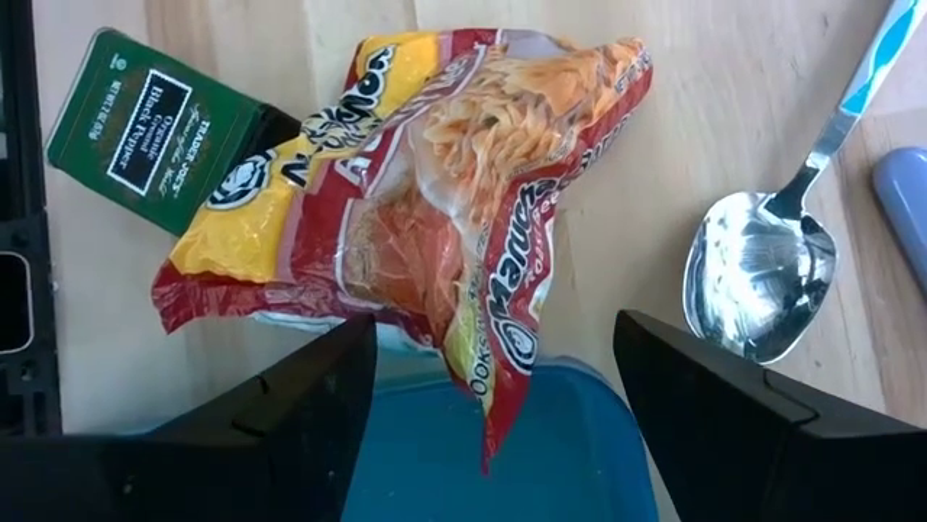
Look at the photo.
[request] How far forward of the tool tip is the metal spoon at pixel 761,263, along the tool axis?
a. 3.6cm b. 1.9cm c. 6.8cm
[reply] a
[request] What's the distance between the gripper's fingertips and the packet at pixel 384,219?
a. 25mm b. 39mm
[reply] b
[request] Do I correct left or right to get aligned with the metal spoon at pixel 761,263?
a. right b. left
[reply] a
